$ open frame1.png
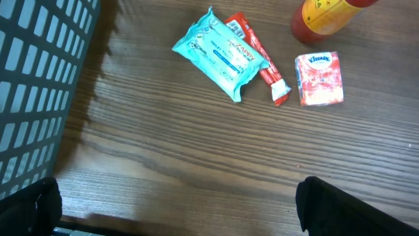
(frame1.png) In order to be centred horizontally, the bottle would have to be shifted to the left.
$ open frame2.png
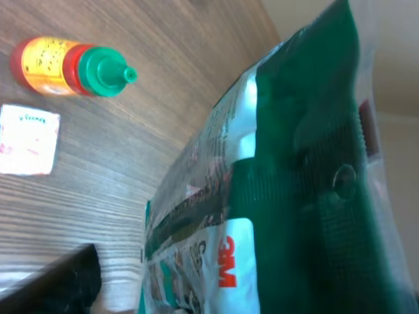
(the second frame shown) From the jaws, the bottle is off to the left as seen in the photo.
